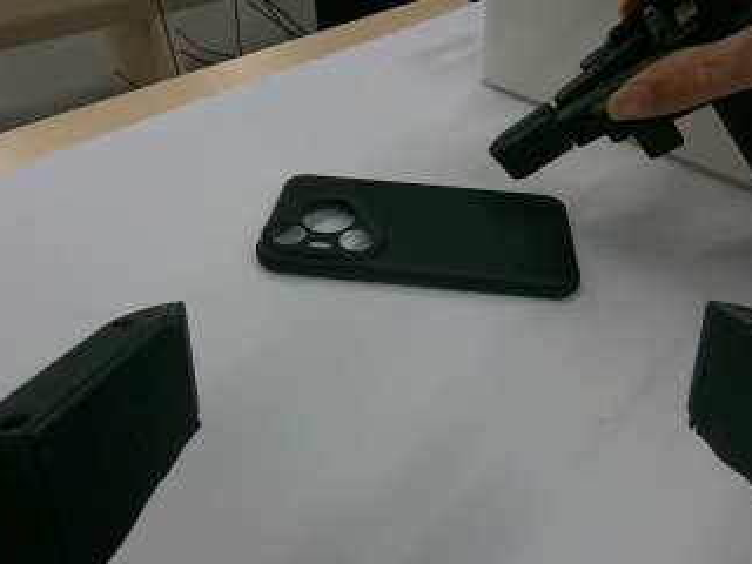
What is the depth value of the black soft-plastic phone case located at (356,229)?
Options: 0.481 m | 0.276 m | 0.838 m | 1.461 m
0.276 m
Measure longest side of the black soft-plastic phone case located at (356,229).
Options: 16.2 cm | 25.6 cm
16.2 cm
